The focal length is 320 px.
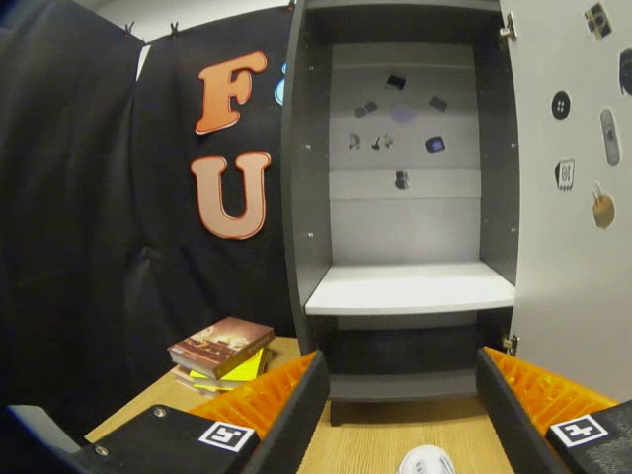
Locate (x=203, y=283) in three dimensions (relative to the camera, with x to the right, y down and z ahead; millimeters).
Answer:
(-421, 196, 1138)

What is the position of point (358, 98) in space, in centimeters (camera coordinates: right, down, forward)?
(8.5, -37.5, 69.7)

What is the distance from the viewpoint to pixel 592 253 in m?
0.23

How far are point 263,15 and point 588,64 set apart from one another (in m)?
1.17

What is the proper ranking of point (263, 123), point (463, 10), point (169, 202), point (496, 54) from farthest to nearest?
point (169, 202) → point (263, 123) → point (496, 54) → point (463, 10)

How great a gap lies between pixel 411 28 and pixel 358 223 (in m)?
0.52

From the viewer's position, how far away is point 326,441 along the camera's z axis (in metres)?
0.50

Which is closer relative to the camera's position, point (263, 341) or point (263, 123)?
point (263, 341)

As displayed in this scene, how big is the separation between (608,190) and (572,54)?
0.589 feet

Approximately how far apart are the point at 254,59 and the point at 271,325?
40.74 inches

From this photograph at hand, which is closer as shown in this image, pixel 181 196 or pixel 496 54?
pixel 496 54

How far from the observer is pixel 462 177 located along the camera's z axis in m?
0.66

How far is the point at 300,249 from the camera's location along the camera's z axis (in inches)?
19.90

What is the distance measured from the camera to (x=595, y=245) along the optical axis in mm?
222

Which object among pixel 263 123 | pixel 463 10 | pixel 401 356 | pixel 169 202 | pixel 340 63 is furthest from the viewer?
pixel 169 202

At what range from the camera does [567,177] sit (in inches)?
10.56

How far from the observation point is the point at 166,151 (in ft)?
3.48

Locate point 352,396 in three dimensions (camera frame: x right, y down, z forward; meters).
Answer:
(0.043, 0.311, 0.489)

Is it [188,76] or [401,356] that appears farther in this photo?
[188,76]

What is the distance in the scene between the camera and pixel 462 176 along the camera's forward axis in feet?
2.18

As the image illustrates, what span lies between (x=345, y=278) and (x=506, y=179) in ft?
1.22

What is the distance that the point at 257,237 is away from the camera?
3.331 feet

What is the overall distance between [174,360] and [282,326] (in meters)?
0.44
